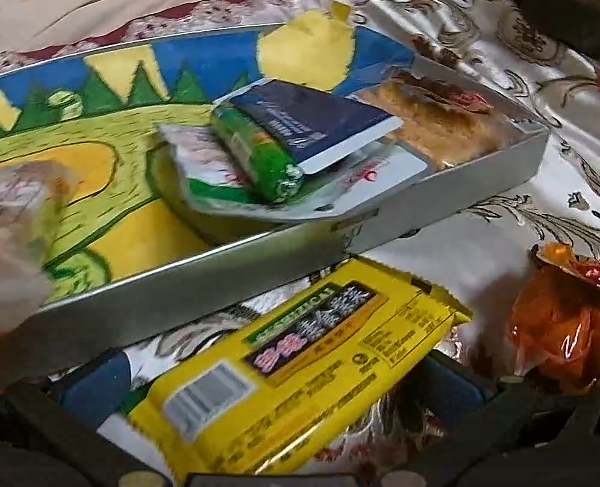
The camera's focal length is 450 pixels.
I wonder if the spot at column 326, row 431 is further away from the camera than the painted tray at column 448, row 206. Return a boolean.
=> false
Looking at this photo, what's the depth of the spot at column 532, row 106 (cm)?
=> 34.0 cm
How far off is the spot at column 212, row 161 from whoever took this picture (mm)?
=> 188 mm
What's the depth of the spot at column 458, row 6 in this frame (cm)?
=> 40.8 cm
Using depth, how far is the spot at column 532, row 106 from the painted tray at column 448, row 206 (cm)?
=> 20.9 cm
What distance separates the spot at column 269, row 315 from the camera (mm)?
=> 151 mm
